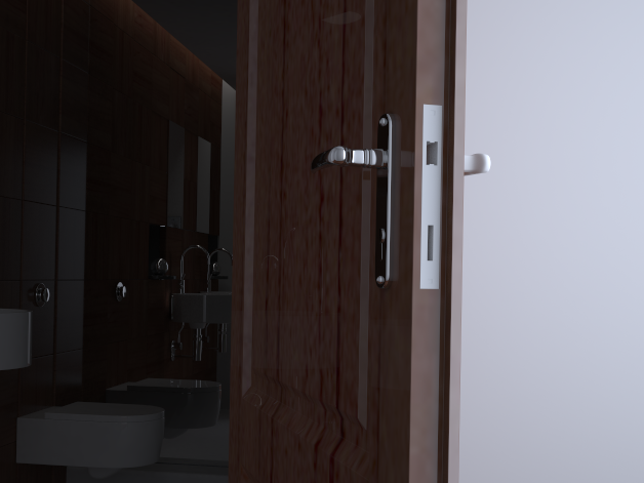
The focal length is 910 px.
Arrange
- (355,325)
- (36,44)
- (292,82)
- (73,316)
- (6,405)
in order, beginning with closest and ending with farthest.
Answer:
(355,325), (292,82), (6,405), (36,44), (73,316)

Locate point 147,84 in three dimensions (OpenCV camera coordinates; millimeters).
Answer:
(-800, -717, 4152)

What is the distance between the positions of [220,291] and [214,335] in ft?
0.66

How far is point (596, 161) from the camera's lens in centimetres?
131

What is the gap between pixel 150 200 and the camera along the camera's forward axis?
4.13 metres

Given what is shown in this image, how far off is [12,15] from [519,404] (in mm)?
2845

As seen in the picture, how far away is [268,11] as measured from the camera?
116 centimetres

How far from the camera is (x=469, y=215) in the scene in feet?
4.36

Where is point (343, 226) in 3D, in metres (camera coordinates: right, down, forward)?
(0.02, -0.01, 0.85)

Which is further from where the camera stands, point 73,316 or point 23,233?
point 73,316

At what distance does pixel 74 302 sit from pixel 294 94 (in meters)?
3.24

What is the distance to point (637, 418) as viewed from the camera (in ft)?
4.22

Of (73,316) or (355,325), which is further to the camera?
(73,316)

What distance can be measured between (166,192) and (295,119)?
3.18 metres

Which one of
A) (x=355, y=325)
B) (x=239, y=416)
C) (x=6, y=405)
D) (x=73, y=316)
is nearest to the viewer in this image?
(x=355, y=325)

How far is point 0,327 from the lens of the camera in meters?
2.61

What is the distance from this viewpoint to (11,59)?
3.47 meters

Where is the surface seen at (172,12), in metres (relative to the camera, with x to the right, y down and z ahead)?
(-0.68, -1.04, 4.15)

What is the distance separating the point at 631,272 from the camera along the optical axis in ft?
4.25

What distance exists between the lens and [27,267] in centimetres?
360

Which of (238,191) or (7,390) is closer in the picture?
(238,191)

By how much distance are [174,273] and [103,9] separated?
49.8 inches

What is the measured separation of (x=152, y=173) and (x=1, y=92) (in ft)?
2.92
